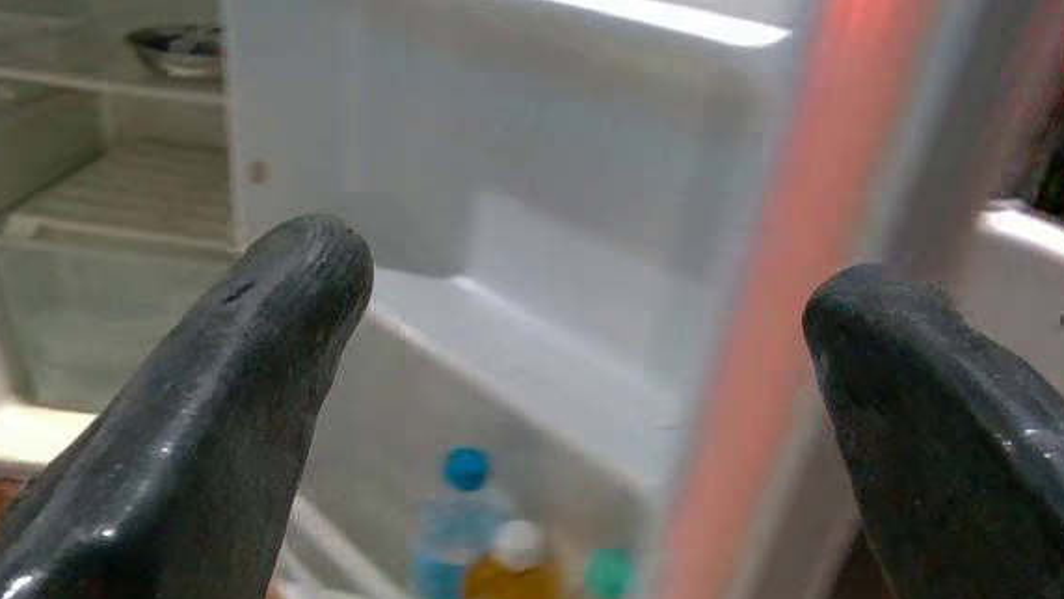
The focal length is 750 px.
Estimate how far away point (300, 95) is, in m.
0.468
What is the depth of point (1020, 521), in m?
0.062
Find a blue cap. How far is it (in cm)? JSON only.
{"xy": [464, 471], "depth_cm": 48.7}
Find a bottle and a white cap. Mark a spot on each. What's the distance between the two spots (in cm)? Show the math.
Bottle: at (514, 586), depth: about 46.8 cm
White cap: at (518, 545), depth: about 46.6 cm
Gap in the image plane: about 2.6 cm
Depth gap = 46.8 - 46.6 = 0.2 cm
Straight-line distance = sqrt(gap in the image plane^2 + depth gap^2) = sqrt(2.6^2 + 0.2^2) = 2.6 cm
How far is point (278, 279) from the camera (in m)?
0.082
